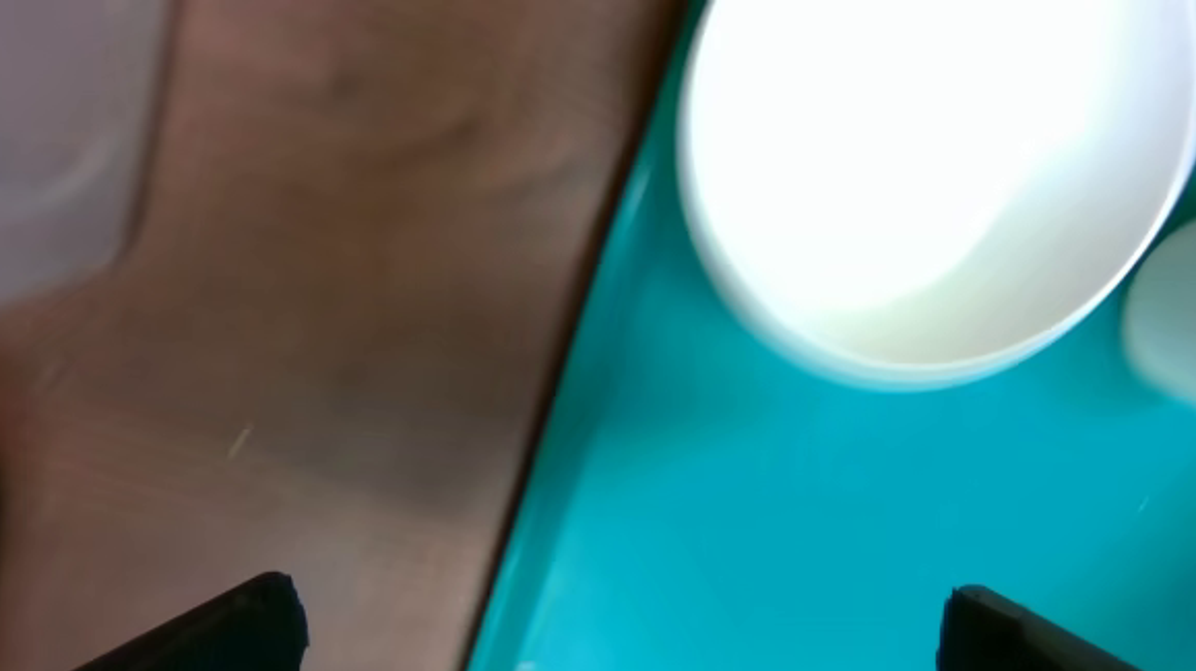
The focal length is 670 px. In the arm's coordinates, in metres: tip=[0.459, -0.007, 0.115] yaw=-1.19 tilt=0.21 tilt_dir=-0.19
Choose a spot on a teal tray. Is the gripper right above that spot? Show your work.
Teal tray: at (767, 508)
Where the gripper would land: (578, 384)
Error right in the picture ≈ 0.063 m
Error up in the picture ≈ -0.047 m
Picture right, in the arm's axes = (cos(yaw), sin(yaw)) = (cos(-1.19), sin(-1.19)) = (0.372, -0.928)
Picture up, in the arm's axes = (-sin(yaw), cos(yaw)) = (0.928, 0.372)
Move = error right × picture right + error up × picture up = 0.063 × (0.372, -0.928) + (-0.047) × (0.928, 0.372) = (-0.020, -0.076) m
Target = tip + move = (0.459, -0.007) + (-0.020, -0.076) = (0.439, -0.083) m
Length of the move = √((-0.020)² + (-0.076)²) = 0.079 m
Lined up (within 0.02 m)? 0.079 ≥ 0.02, so no
